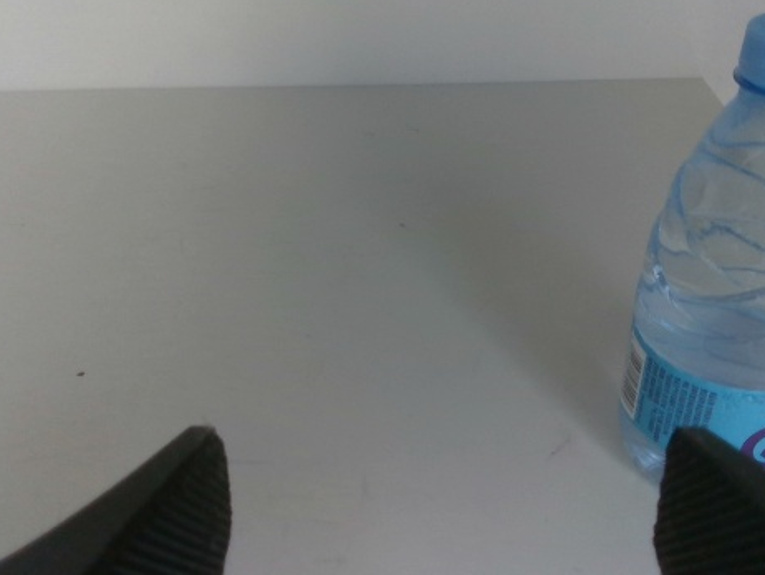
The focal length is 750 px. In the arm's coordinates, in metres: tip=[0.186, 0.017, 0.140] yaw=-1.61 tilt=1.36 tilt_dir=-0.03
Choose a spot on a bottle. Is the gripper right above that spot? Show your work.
Bottle: at (749, 275)
Spot straight below the gripper: below the picture
Offset right in the picture ≈ 0.091 m
Offset up in the picture ≈ 0.101 m
Picture right, in the arm's axes = (cos(yaw), sin(yaw)) = (cos(-1.61), sin(-1.61)) = (-0.039, -0.999)
Picture up, in the arm's axes = (-sin(yaw), cos(yaw)) = (0.999, -0.039)
Move = offset right × picture right + offset up × picture up = 0.091 × (-0.039, -0.999) + 0.101 × (0.999, -0.039) = (0.097, -0.095) m
New position = tip + move = (0.186, 0.017) + (0.097, -0.095) = (0.283, -0.078) m
Length of the move = √(0.097² + (-0.095)²) = 0.136 m
Lined up (within 0.02 m)? 0.136 ≥ 0.02, so no
